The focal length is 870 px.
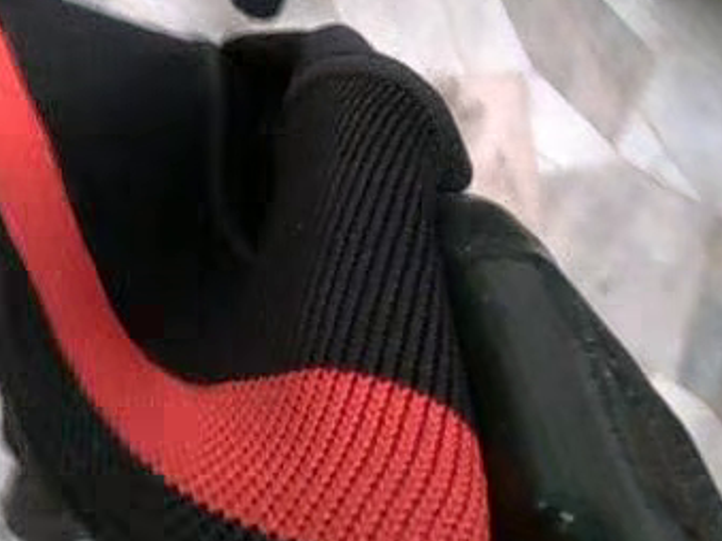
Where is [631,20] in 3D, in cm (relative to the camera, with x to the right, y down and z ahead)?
(43.2, -40.3, 140.7)

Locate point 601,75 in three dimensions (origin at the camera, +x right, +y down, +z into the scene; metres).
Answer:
(0.360, -0.294, 1.318)

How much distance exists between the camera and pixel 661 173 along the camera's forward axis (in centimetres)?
127.8

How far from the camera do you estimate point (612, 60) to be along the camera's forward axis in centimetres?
134.2

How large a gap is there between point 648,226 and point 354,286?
1.221 m

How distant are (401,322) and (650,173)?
1.281m

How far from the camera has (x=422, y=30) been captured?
1.196m

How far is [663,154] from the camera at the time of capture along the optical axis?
1298mm

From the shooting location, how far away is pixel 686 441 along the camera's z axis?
0.067m

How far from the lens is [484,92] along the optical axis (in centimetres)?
119.4

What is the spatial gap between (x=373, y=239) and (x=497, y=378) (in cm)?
1.4

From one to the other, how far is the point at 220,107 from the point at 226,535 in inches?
2.98

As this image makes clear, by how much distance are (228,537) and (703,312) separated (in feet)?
4.032

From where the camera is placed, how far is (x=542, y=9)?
132.5 centimetres

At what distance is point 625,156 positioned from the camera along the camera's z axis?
4.135 ft

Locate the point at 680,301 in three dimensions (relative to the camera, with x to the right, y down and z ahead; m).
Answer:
(0.419, 0.039, 1.185)

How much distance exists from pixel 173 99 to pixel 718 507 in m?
0.084

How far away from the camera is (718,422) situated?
1124 millimetres
